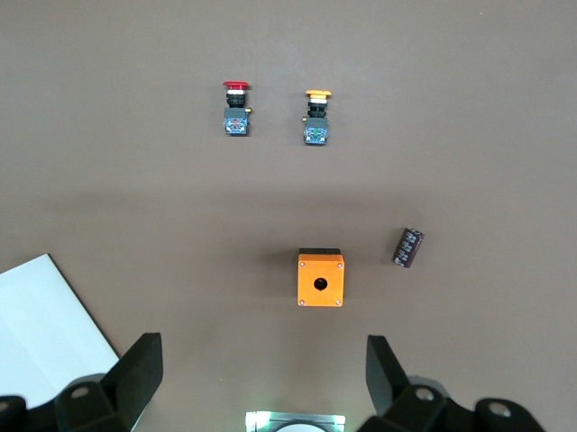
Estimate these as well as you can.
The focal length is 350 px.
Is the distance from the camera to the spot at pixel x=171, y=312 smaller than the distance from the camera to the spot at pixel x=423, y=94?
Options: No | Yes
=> No
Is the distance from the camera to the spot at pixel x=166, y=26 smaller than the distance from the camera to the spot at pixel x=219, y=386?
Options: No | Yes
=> Yes
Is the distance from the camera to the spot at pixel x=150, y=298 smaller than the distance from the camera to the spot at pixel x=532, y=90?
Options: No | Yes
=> No
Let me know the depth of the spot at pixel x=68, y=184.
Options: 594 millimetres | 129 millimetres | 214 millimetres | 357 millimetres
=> 594 millimetres
